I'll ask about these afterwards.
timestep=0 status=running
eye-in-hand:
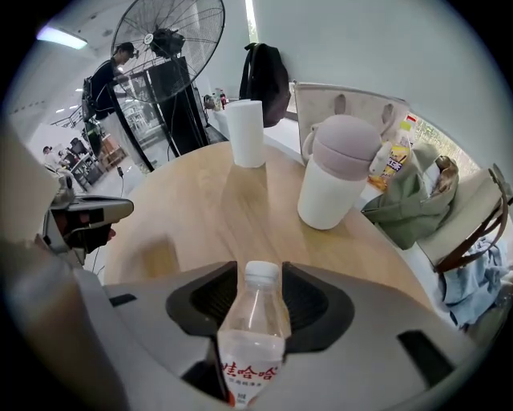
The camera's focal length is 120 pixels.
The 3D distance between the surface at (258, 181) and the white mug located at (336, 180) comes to 6.2 inches.
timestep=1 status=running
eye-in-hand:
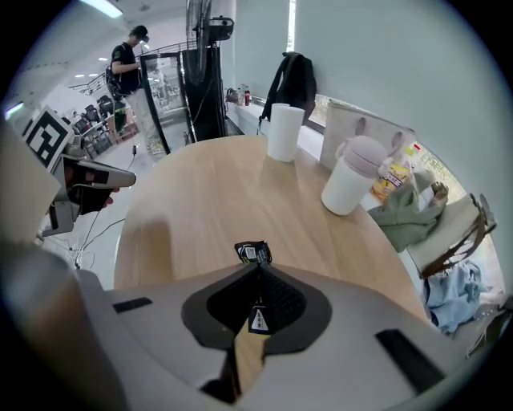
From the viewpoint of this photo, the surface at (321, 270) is 5.7 inches away.
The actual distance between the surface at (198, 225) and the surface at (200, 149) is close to 11.1 inches.
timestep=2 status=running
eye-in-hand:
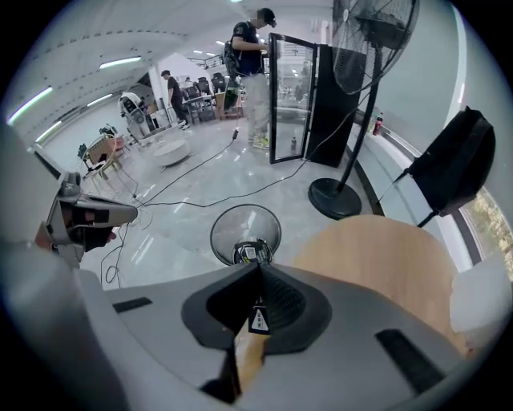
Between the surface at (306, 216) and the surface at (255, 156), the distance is 33.9 inches.
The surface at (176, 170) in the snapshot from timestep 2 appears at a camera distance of 47.0 inches.
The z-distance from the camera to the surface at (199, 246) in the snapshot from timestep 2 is 24.5 inches.
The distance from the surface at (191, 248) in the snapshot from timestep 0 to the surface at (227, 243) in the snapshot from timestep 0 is 2.3 inches.
